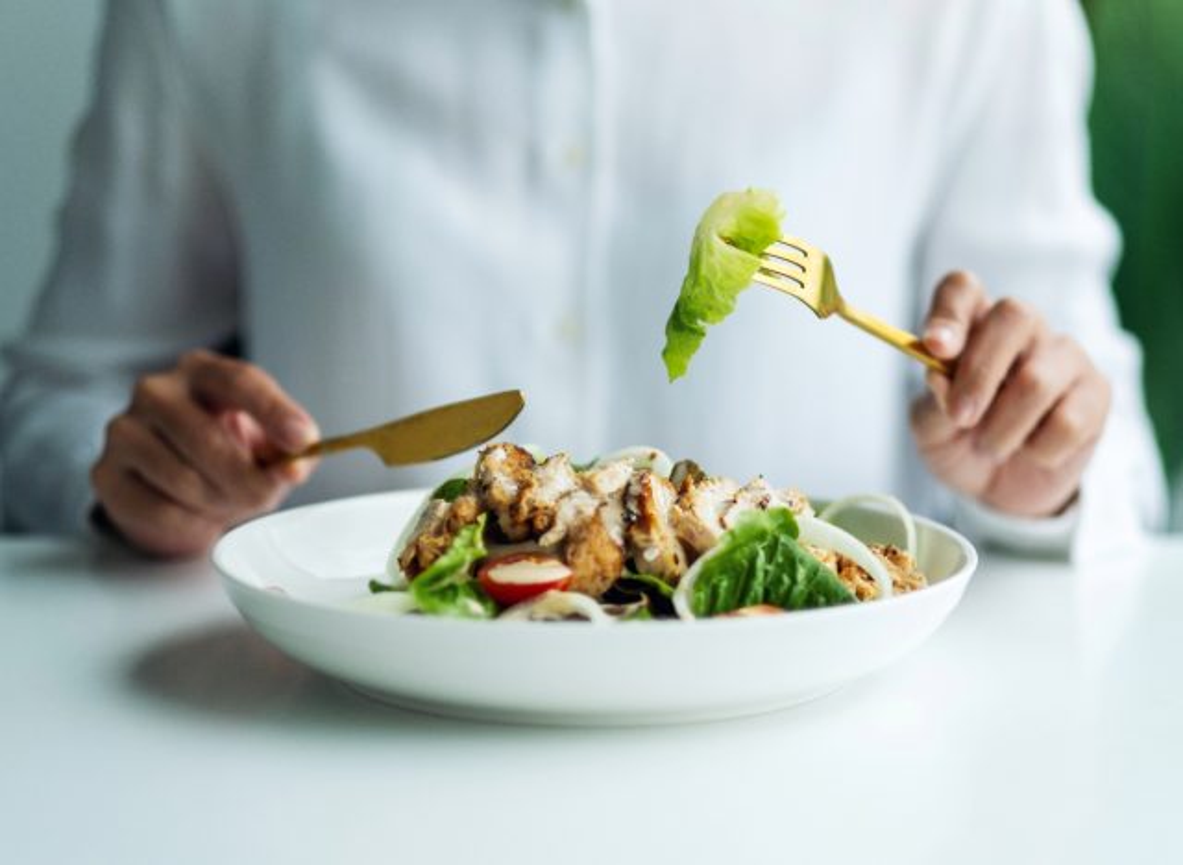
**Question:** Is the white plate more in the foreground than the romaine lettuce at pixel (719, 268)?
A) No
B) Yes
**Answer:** B

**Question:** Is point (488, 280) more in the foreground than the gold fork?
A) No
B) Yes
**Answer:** A

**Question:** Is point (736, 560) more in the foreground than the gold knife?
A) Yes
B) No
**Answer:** A

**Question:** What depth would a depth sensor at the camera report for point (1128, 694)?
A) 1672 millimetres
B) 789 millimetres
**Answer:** B

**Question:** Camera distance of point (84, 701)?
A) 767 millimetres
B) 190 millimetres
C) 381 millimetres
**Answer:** A

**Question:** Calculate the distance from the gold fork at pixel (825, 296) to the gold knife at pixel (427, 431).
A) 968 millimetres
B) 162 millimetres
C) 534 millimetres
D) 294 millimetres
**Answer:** B

